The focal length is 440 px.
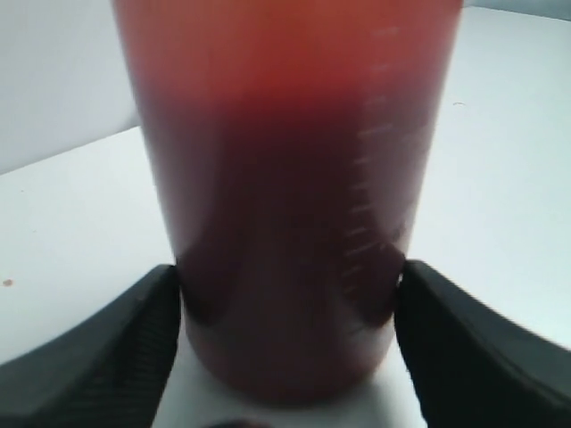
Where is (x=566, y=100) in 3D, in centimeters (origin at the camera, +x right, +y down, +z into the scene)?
(18.9, -6.3, 29.6)

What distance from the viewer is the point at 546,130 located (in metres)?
0.260

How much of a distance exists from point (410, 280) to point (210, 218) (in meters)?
0.055

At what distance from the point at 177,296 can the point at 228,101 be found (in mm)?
71

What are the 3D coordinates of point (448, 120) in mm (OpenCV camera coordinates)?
(102, -46, 274)

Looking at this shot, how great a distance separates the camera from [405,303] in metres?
0.115

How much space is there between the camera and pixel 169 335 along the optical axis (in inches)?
4.55

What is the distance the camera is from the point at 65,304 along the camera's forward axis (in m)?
0.158

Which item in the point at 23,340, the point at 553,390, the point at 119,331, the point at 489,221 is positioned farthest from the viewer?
the point at 489,221

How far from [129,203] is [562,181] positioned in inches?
8.18

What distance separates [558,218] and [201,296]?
0.532ft

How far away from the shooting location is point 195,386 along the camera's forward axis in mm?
130

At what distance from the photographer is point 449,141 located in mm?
252

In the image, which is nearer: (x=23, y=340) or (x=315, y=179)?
(x=315, y=179)

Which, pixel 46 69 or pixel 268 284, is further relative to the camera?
pixel 46 69

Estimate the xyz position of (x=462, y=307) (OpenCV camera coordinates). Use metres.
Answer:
(0.037, 0.023, 0.091)

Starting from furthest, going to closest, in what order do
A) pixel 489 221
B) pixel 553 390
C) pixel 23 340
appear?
pixel 489 221
pixel 23 340
pixel 553 390

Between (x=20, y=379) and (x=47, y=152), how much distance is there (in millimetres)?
206

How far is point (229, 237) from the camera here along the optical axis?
88 mm

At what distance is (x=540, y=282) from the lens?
160 millimetres

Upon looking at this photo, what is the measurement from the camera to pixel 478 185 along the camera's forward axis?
0.702ft
